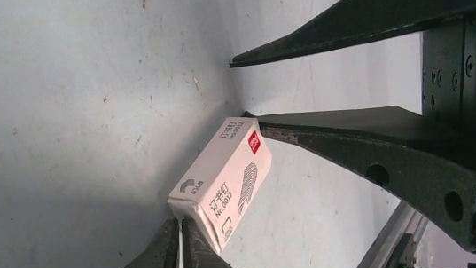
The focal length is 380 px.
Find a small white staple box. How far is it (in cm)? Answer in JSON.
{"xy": [213, 193], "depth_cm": 14.5}
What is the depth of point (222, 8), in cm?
17.8
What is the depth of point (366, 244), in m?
0.372
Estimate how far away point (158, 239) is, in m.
0.120
